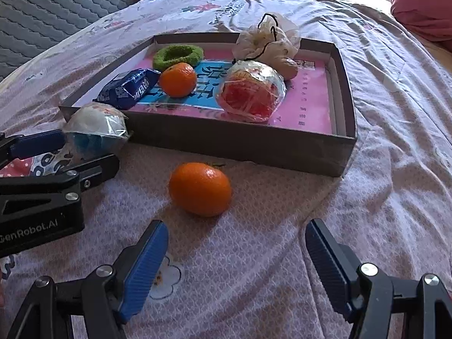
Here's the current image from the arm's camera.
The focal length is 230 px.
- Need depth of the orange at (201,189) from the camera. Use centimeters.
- 13 centimeters
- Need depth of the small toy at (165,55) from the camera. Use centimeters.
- 31 centimeters
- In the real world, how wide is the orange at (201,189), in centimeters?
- 4 centimeters
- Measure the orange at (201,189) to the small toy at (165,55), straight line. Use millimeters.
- 264 millimeters
